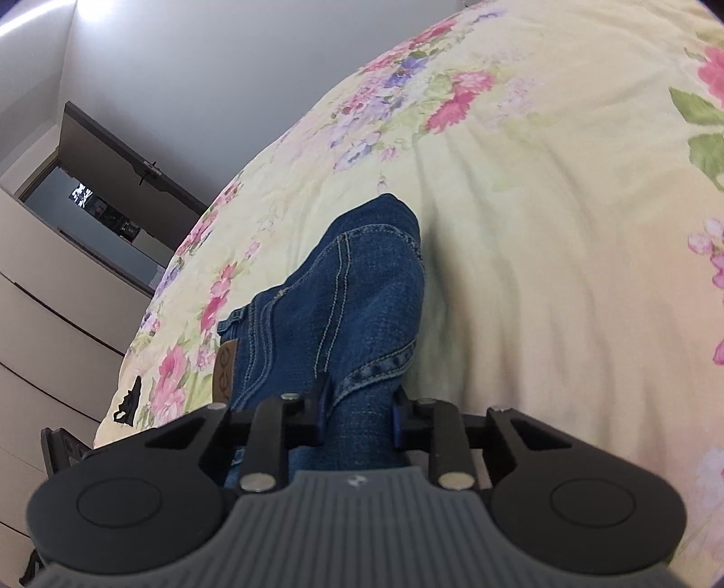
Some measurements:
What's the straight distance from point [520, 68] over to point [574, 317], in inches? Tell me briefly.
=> Point [520, 68] and point [574, 317] sit about 11.1 inches from each other.
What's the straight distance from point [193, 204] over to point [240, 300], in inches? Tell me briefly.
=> Point [193, 204] and point [240, 300] sit about 86.2 inches from each other.
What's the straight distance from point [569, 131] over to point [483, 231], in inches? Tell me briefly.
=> Point [569, 131] and point [483, 231] sit about 4.0 inches from each other.
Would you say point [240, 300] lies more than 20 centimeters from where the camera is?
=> Yep.
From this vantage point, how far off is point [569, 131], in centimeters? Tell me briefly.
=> Point [569, 131] sits 17.7 centimeters from the camera.
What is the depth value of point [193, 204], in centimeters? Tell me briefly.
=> Point [193, 204] appears at a camera distance of 219.3 centimeters.
